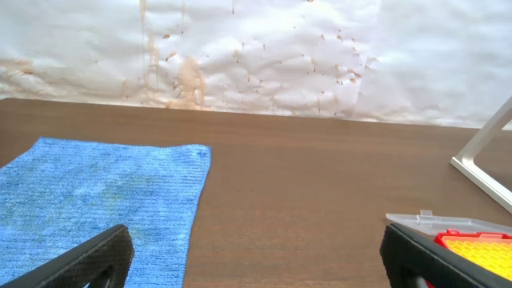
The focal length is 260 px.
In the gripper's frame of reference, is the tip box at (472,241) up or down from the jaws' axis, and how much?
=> 12.3 cm down
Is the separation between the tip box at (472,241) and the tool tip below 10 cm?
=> no
